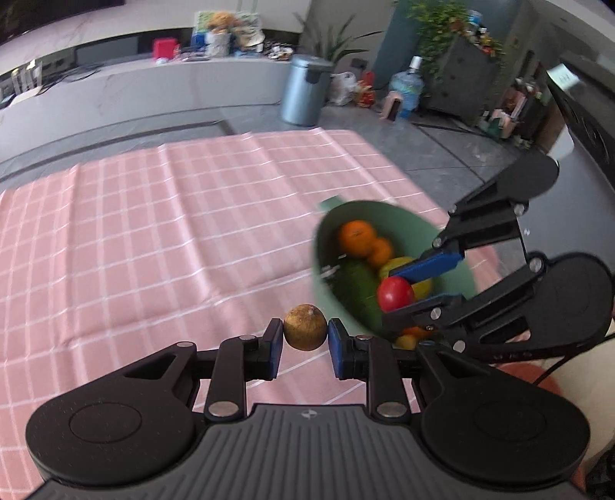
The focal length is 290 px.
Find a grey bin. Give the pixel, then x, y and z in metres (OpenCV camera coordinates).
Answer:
(303, 90), at (-0.029, -0.915, 1.374)

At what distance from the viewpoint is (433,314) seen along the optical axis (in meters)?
0.140

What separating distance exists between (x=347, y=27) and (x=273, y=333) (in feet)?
7.695

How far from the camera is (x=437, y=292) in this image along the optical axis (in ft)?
1.116

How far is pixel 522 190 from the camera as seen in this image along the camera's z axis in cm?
12.4

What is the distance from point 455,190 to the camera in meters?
1.519

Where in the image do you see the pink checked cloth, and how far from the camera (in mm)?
(161,230), 333 mm

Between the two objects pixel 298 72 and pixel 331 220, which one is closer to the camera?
pixel 331 220

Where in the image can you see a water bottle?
(407, 87)

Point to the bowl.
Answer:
(457, 269)

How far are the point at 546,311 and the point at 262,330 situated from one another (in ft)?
0.822

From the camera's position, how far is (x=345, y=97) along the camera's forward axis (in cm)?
190.0

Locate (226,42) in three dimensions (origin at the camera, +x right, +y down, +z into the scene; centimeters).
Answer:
(-49.1, -127.9, 129.8)

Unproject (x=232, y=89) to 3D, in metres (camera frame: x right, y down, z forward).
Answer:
(-0.452, -1.004, 1.449)

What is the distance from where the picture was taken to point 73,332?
21.8 cm

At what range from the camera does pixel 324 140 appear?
589 mm

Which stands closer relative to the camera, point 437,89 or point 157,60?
point 157,60

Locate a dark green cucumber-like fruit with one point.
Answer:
[357, 289]

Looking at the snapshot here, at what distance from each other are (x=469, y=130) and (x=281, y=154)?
3215 millimetres

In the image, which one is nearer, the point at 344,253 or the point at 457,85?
the point at 344,253

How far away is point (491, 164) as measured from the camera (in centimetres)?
215.7

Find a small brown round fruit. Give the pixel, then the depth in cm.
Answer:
(305, 327), 14.5 cm

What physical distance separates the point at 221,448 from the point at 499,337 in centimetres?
11.9
